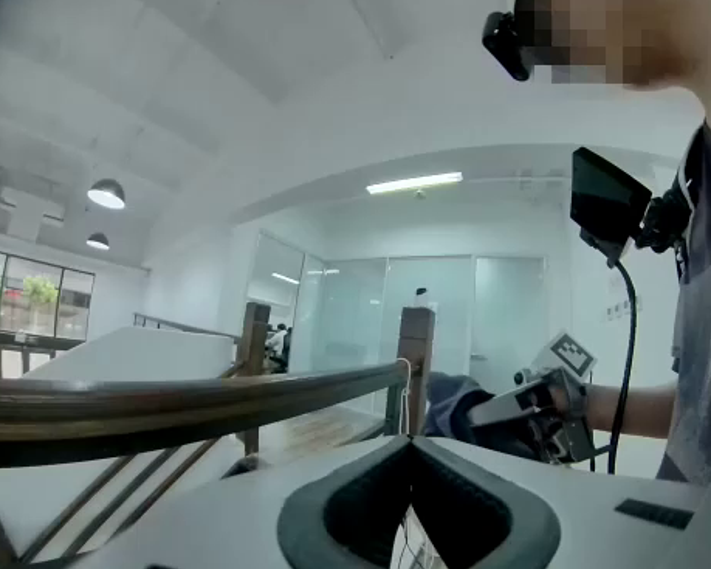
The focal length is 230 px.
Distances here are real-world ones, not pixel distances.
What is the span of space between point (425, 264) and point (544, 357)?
2.908m

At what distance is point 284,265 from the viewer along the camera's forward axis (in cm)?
346.9

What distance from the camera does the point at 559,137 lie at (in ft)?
2.583

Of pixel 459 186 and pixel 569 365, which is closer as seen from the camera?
pixel 569 365

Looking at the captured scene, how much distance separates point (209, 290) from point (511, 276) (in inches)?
139.34

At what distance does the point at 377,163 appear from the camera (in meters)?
1.320

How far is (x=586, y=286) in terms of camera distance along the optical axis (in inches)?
59.05

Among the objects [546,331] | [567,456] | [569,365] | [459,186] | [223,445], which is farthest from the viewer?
[459,186]

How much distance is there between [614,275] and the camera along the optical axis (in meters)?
1.035

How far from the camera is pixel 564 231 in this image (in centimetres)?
212.3

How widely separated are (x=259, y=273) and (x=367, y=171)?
7.426 feet

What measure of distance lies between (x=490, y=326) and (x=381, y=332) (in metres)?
1.409

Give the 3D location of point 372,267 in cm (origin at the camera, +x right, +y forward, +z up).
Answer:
(24.2, 343.2, 25.1)

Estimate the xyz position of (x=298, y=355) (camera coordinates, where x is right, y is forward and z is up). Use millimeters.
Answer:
(-889, 3460, -1049)

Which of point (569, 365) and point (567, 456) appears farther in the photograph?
point (569, 365)

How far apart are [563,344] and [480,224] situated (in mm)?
2975

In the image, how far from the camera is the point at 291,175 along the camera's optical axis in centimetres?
172.3

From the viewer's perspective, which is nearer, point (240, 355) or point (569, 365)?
point (569, 365)

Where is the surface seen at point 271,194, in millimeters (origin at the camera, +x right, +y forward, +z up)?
(-668, 1853, 711)

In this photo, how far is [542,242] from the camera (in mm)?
2251

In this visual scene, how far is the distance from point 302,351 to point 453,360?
7.322 ft

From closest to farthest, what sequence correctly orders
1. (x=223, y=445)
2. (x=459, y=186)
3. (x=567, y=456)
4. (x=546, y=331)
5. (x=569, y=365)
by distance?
(x=567, y=456) → (x=569, y=365) → (x=223, y=445) → (x=546, y=331) → (x=459, y=186)

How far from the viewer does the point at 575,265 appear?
178.5 cm
